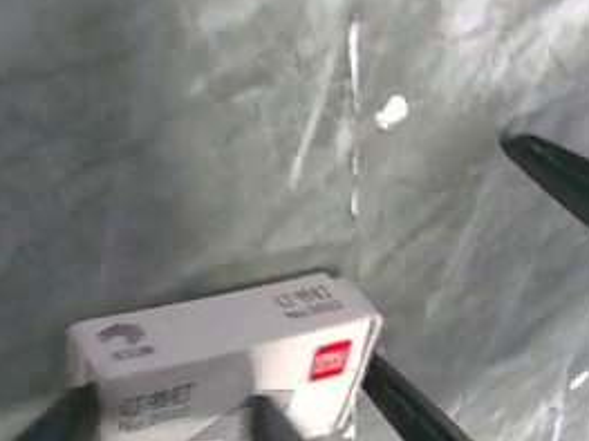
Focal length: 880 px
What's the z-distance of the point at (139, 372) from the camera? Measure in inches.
5.4

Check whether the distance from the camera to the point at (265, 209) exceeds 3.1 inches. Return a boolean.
True

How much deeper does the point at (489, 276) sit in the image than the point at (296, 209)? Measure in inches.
1.9

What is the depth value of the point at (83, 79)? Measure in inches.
4.9

